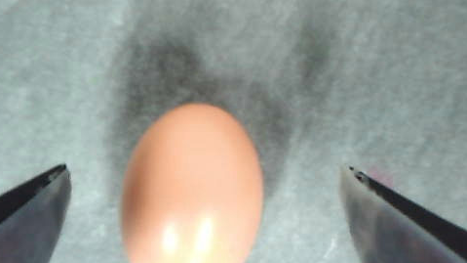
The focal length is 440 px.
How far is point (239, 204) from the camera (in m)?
0.13
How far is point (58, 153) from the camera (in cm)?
16.0
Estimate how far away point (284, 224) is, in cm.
15.6
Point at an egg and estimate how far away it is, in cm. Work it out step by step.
Pixel: (193, 195)
Edges: (122, 203), (261, 203)
Span in the image = 261 − 122 = 139 px
Physical span ≈ 4.1 cm
Depth = focal length × physical span ÷ span in the image = 440 × 4.1 ÷ 139 = 13.0 cm
